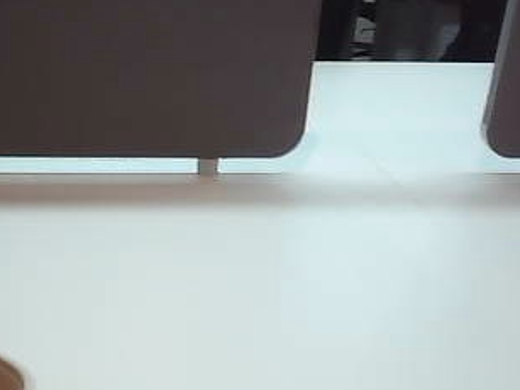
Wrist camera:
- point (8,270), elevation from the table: 0 cm
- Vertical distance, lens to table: 25 cm
